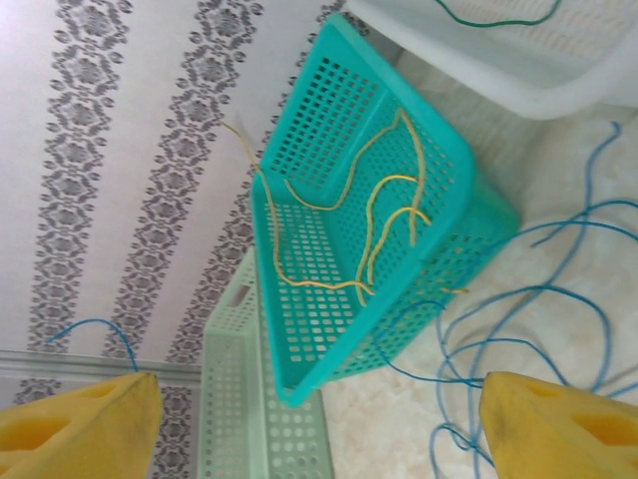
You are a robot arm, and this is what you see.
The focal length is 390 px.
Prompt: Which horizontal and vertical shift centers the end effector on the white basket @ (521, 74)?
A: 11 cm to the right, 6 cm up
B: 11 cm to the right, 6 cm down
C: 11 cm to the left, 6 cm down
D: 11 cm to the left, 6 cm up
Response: A

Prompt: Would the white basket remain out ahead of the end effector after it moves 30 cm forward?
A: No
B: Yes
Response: A

